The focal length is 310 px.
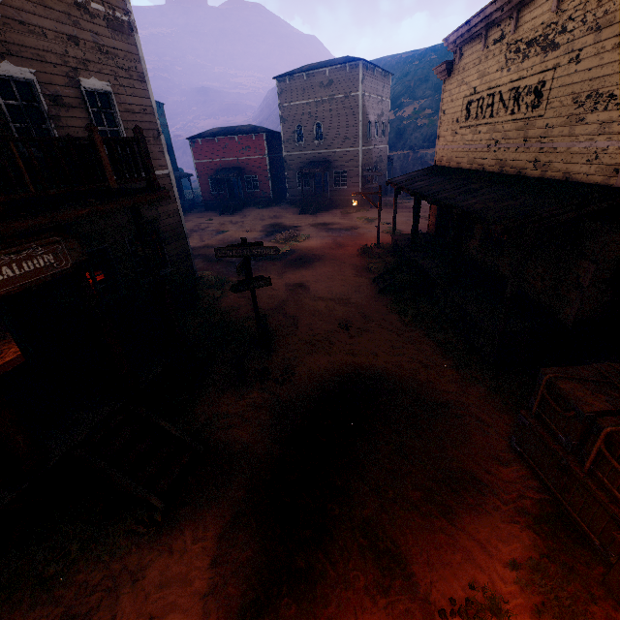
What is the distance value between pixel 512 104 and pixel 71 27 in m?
12.0

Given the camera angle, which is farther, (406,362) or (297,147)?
(297,147)

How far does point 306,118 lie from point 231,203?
10834mm

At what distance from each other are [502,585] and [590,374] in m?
3.44

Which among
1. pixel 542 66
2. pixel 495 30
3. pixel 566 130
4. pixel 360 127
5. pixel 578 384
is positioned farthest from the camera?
pixel 360 127

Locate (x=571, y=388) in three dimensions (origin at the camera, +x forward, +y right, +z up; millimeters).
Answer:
(4820, 4060, -1228)

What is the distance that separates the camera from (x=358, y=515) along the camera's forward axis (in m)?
5.09

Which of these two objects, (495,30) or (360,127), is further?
(360,127)

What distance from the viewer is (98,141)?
17.4 feet

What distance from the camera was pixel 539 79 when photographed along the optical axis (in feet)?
26.8

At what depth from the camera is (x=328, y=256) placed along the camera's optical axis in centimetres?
1727

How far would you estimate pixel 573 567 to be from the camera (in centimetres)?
426

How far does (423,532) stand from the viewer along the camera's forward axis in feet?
15.8

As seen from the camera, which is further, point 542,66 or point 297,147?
point 297,147

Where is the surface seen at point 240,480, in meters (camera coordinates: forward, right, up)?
(5.77, -1.29, -3.18)

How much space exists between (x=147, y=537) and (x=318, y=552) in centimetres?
275

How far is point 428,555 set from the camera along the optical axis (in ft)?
14.9

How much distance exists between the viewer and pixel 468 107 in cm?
1170

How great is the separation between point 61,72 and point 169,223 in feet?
14.9

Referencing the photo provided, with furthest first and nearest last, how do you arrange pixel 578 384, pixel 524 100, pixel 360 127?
pixel 360 127
pixel 524 100
pixel 578 384

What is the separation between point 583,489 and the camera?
4.55m

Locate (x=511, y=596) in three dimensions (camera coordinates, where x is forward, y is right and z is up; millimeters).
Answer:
(4074, 2655, -3762)

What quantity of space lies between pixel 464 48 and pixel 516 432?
44.7 ft
